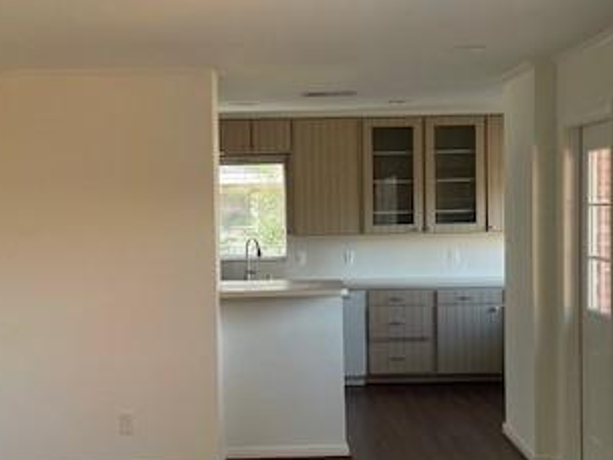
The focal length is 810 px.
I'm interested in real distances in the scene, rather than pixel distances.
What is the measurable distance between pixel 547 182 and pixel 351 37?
1611mm

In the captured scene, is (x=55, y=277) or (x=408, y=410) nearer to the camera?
(x=55, y=277)

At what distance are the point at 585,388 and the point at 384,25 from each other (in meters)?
2.35

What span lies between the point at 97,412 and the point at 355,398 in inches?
99.3

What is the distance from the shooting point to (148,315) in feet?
15.3

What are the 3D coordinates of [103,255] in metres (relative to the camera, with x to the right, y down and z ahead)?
(-1.17, 0.15, 4.67)

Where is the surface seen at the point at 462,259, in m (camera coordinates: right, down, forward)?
(1.43, 0.27, 7.44)

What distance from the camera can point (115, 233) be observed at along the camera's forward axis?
15.3 ft

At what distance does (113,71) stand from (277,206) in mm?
2836

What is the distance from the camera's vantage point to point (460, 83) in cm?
558

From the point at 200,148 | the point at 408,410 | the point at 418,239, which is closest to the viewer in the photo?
the point at 200,148

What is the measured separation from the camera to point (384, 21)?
351cm

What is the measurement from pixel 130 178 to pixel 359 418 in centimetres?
256

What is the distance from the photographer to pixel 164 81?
4.68m

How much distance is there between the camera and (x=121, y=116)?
468 centimetres

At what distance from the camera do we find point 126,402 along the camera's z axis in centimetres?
468

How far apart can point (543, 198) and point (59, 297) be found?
9.41 ft

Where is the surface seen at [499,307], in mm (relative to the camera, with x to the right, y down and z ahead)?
(1631, 662, 6878)

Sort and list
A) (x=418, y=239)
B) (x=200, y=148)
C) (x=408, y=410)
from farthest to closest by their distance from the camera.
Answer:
(x=418, y=239), (x=408, y=410), (x=200, y=148)

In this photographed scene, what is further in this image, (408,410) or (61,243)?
(408,410)

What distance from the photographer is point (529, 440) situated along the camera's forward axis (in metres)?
4.90

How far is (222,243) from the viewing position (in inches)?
286

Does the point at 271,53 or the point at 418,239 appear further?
the point at 418,239
